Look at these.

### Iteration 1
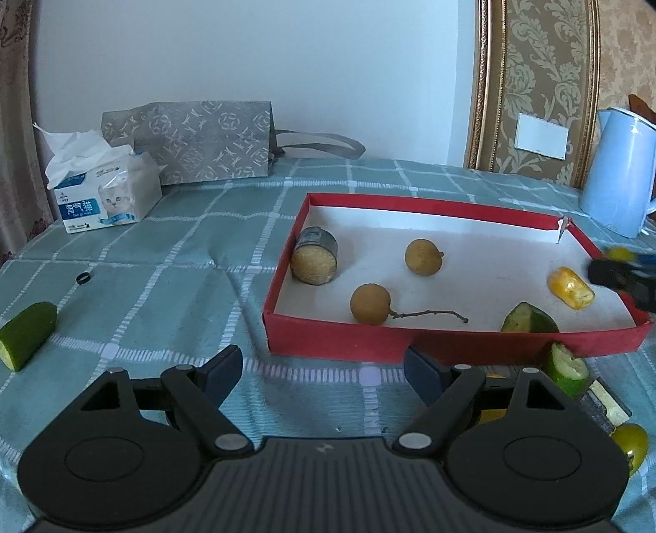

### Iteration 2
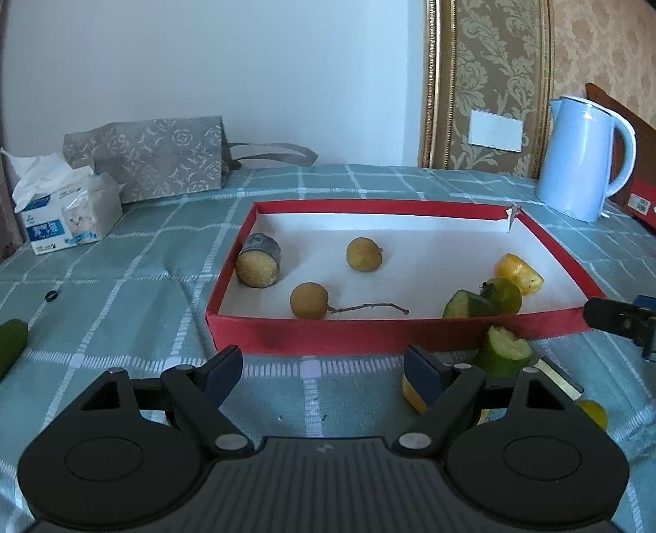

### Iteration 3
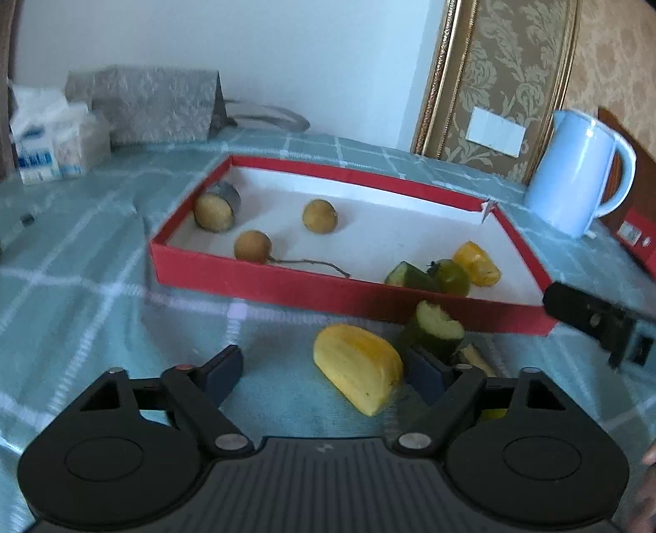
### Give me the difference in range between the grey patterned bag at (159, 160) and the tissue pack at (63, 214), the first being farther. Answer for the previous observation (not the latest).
12.7 cm.

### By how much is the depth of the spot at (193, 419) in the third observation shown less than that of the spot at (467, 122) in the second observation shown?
58.4 cm.

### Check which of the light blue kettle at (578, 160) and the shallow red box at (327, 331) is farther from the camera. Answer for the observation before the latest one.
The light blue kettle.

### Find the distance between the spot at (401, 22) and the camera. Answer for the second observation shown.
58.7 cm.

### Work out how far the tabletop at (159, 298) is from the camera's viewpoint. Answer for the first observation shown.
22.4 cm.

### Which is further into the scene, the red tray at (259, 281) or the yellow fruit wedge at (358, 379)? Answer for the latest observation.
The red tray.

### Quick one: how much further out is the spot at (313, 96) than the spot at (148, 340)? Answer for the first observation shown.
47.1 cm.

